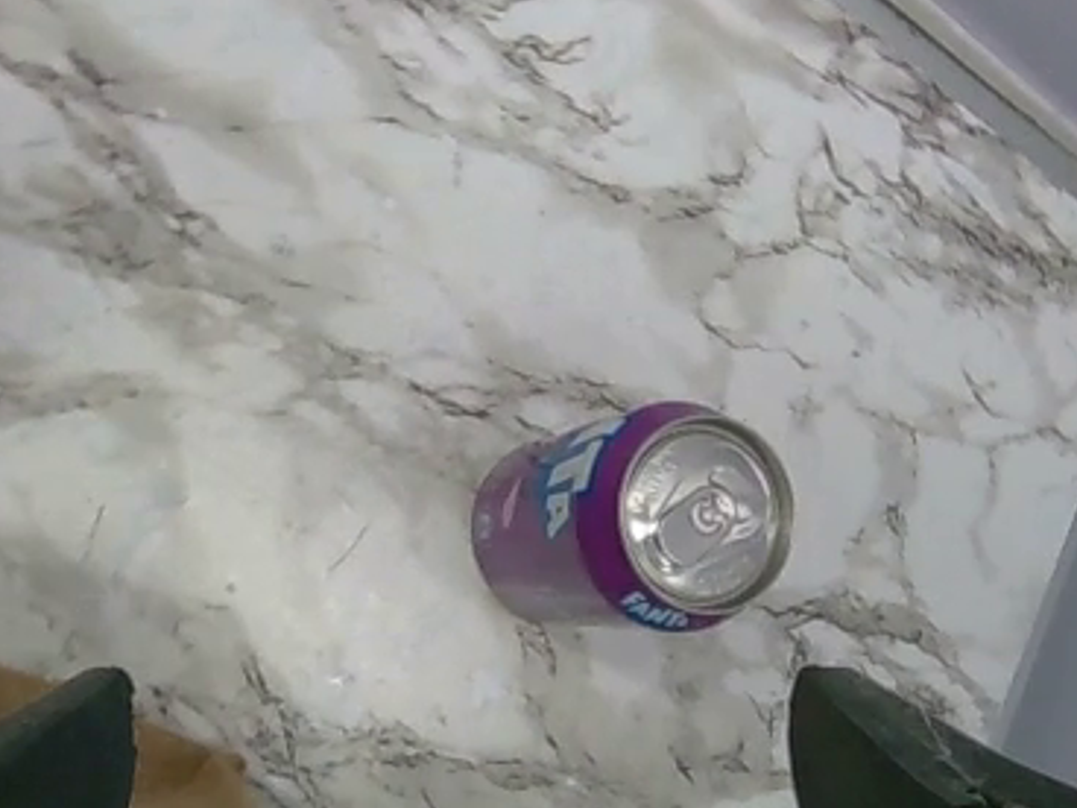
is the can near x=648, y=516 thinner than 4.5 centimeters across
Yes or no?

no

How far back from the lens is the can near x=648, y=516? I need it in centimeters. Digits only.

30.7

